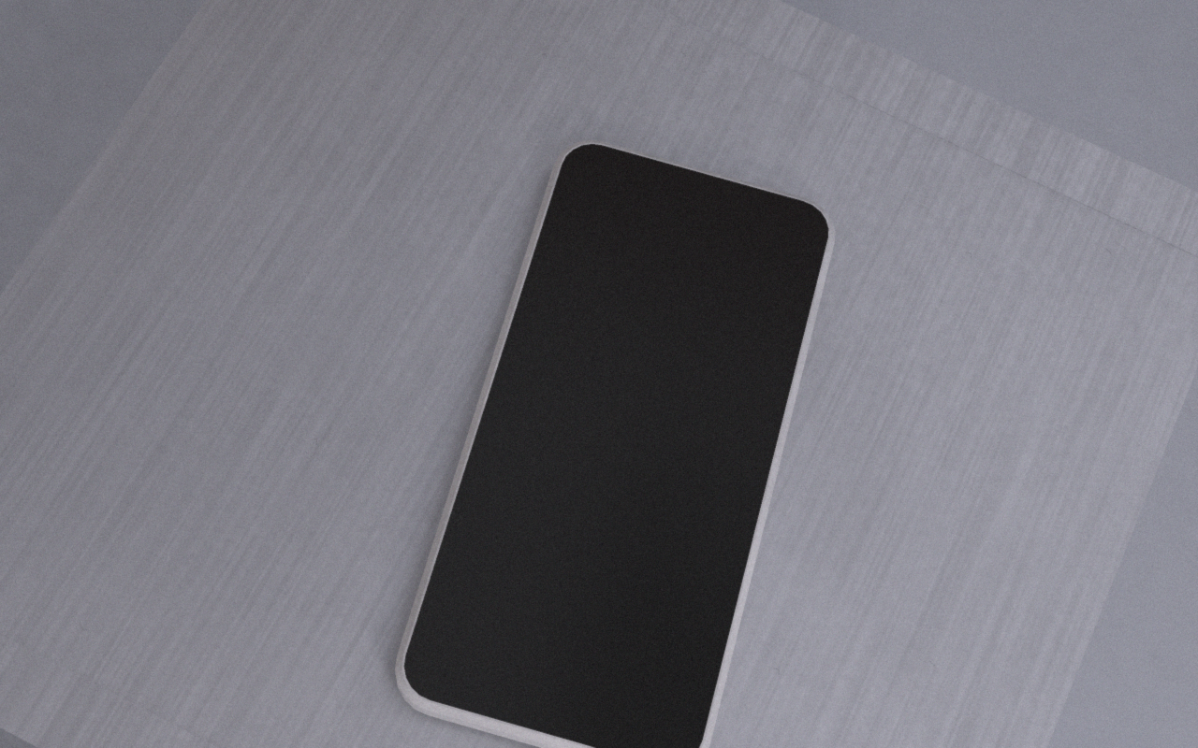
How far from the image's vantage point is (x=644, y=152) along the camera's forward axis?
0.490 metres

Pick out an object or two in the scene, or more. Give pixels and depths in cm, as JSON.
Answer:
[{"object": "phone", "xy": [620, 458], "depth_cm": 44.9}]

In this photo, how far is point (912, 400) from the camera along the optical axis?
18.48 inches

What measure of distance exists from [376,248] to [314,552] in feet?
0.261

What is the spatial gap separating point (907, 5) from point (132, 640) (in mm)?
581

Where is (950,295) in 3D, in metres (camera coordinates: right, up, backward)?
(0.089, 0.020, -0.481)

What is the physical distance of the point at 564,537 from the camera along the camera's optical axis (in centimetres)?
44.0

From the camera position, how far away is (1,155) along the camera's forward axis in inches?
32.78

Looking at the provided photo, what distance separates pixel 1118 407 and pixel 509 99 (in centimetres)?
17.3

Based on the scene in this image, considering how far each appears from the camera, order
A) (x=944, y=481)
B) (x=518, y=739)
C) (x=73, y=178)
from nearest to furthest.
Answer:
(x=518, y=739) → (x=944, y=481) → (x=73, y=178)

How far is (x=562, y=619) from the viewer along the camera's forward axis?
433mm

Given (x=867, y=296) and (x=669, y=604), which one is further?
(x=867, y=296)

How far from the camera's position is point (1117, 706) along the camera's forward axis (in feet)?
2.554

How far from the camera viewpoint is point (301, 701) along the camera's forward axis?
0.429 m

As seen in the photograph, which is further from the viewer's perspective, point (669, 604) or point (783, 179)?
point (783, 179)

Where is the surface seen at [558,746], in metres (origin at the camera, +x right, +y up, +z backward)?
(-0.009, -0.083, -0.423)

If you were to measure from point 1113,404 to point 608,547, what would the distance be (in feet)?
0.439

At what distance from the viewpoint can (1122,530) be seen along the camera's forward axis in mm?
461
